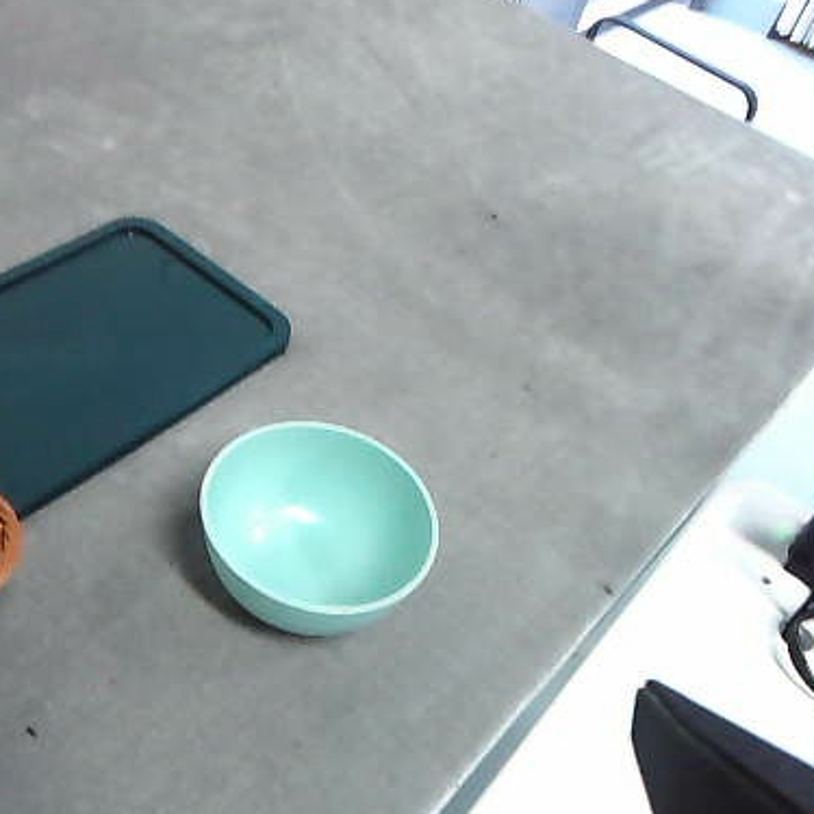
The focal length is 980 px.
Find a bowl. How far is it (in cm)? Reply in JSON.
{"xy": [318, 528], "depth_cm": 52.9}
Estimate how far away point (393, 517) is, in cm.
51.0
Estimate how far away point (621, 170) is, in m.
0.871
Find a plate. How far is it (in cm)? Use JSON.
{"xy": [72, 350], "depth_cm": 60.8}
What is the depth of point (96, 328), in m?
0.624
